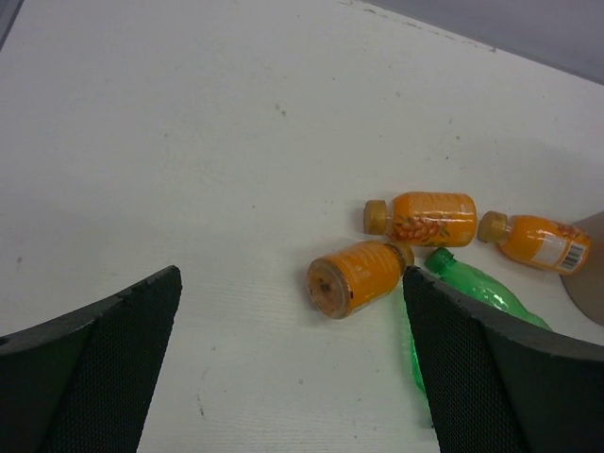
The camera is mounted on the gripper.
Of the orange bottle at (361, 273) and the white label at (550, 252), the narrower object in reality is the white label.
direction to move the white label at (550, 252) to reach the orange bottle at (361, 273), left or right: left
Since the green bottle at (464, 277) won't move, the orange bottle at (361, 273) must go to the right in the image to meet it.
